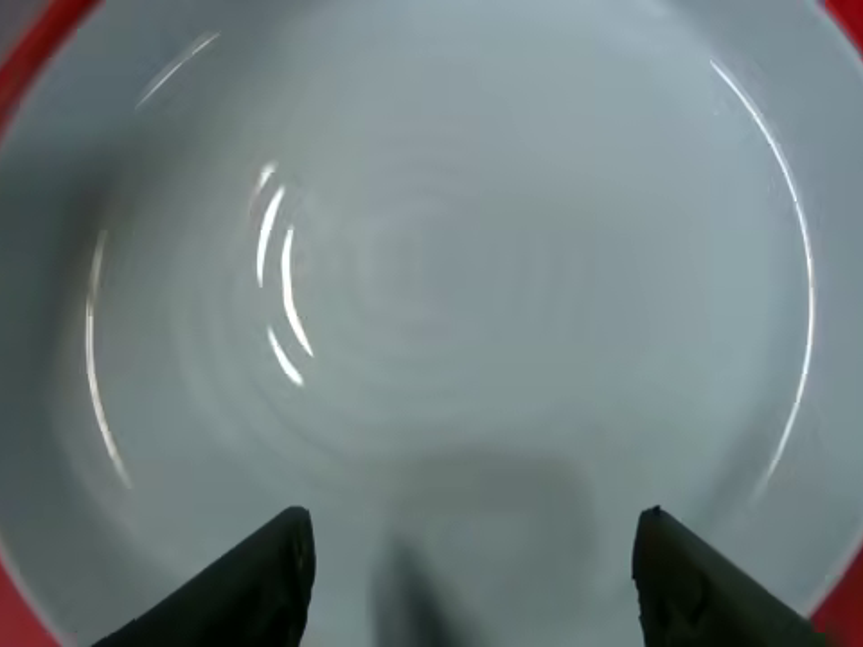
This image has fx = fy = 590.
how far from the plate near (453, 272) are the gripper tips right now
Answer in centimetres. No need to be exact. 6 cm.
